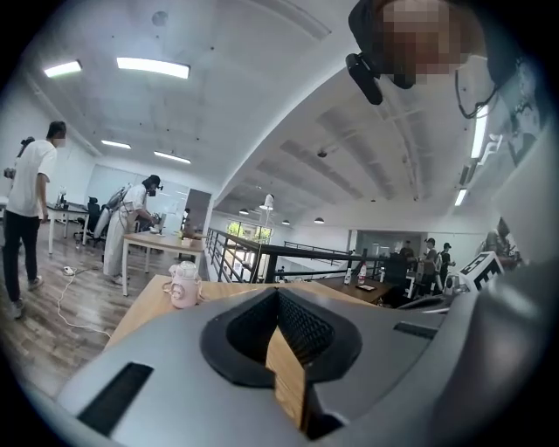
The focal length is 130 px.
Relative to the camera, the spot at [362, 230] sits at a depth of 17.3 ft.
The picture puts the spot at [209, 177] at a depth of 15.2 ft.
Going straight from the spot at [209, 177] to the spot at [301, 121] covers 15.4 ft.
The real-world distance between the spot at [378, 141] and the spot at [362, 142] is approximately 1.3 ft.
The estimated depth of the spot at [301, 121] from the camera is 3.3 ft.
